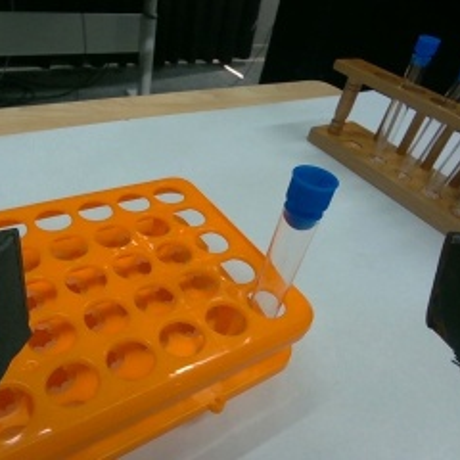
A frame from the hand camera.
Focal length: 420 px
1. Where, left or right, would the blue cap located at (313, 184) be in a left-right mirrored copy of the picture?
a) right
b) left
b
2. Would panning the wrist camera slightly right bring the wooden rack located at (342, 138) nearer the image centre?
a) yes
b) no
a
